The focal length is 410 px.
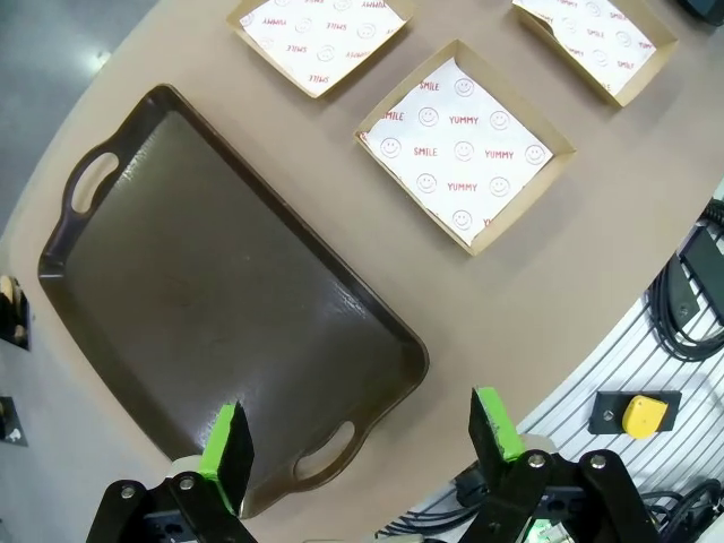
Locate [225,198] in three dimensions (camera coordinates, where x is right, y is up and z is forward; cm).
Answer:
(-12.7, 7.4, 36.6)

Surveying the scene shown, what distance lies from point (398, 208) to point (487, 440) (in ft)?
0.86

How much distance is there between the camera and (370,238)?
0.36 meters

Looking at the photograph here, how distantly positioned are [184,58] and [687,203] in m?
0.54

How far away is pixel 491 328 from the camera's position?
1.141 ft

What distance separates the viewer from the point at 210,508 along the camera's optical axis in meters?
0.09

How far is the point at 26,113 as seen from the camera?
1.24 m

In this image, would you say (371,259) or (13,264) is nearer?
(371,259)

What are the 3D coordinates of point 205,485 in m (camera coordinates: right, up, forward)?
(-0.042, -0.056, 0.095)

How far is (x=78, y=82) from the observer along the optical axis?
1189 mm

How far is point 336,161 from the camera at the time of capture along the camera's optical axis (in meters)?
0.35

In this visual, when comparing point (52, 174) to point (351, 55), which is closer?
point (351, 55)

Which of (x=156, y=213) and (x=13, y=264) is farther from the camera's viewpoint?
(x=13, y=264)

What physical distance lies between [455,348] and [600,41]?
341 millimetres

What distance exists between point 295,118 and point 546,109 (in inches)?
9.17

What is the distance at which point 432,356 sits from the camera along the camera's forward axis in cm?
35.6

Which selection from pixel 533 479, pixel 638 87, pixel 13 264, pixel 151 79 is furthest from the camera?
pixel 13 264

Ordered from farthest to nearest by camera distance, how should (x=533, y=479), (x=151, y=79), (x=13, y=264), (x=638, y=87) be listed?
(x=13, y=264) → (x=151, y=79) → (x=638, y=87) → (x=533, y=479)

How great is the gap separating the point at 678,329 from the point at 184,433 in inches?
25.27

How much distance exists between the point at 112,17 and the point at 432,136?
1582 mm

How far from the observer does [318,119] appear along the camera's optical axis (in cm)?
35.5

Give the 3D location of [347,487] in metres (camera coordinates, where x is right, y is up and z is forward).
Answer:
(-0.014, -0.210, 0.373)

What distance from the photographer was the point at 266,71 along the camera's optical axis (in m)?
0.36
